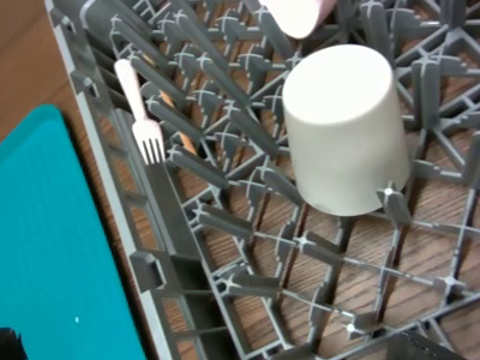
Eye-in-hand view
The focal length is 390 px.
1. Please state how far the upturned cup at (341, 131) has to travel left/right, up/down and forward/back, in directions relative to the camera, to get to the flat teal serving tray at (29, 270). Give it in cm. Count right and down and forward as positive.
[-28.5, 11.6, 27.5]
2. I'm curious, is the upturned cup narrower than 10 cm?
yes
